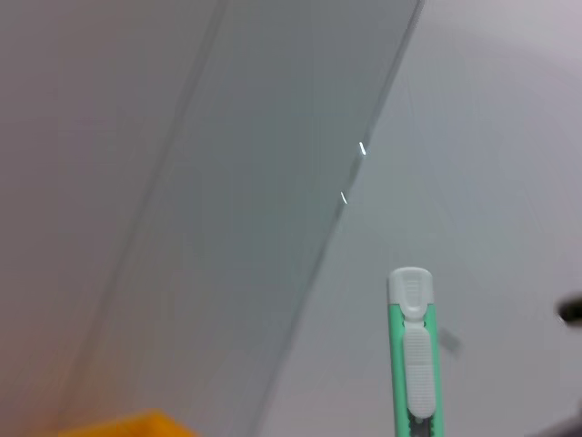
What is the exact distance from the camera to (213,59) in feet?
1.453

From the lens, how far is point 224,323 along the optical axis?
23.80 inches

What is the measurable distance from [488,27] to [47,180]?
64.2cm

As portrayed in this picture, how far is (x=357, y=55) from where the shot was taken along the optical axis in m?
0.681

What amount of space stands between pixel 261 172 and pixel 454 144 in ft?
1.044

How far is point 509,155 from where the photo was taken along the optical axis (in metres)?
0.730

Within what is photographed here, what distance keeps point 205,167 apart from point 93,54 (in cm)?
15.9

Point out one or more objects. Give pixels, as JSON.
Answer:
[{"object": "knife", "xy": [413, 364]}]

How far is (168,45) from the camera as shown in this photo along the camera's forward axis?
0.393 meters

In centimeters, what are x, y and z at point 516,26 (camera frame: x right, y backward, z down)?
(31.0, -75.1, -26.1)

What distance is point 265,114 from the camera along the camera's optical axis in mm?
540

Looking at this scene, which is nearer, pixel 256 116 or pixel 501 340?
pixel 256 116

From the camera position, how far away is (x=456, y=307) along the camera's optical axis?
722 millimetres

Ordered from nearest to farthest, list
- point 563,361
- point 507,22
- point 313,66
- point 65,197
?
1. point 65,197
2. point 313,66
3. point 563,361
4. point 507,22

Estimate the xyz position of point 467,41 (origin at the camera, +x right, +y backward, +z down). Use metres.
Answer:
(0.251, -0.768, -0.247)

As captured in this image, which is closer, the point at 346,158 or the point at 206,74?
the point at 206,74

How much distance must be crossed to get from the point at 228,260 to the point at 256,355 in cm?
19.4

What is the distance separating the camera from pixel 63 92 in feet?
1.084
